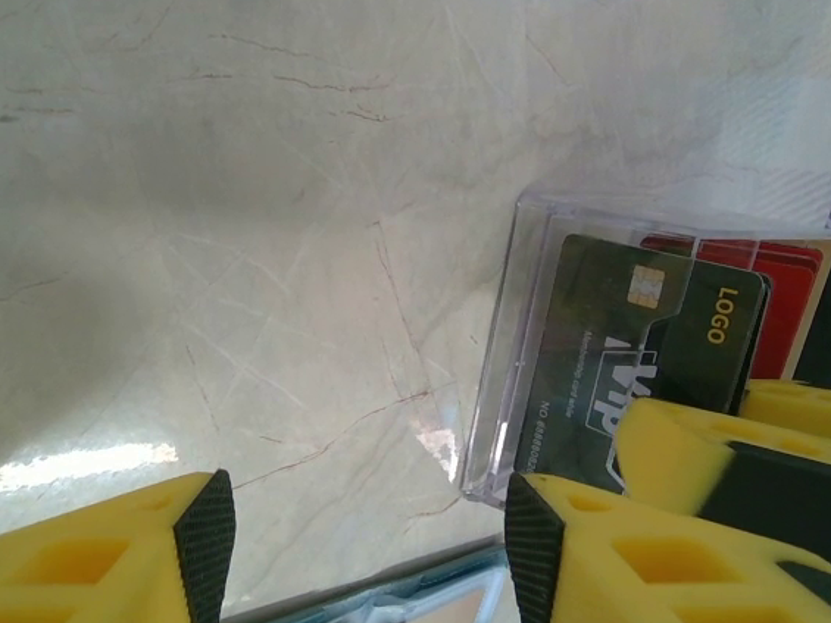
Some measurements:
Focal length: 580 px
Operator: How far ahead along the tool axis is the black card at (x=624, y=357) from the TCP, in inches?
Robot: 3.0 inches
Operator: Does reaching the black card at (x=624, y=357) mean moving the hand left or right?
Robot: right
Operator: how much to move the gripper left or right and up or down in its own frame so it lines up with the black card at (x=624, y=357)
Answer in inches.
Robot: right by 3.0 inches and down by 0.9 inches
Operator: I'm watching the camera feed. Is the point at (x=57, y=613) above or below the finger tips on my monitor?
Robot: below
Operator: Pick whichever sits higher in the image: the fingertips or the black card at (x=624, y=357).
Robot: the black card at (x=624, y=357)
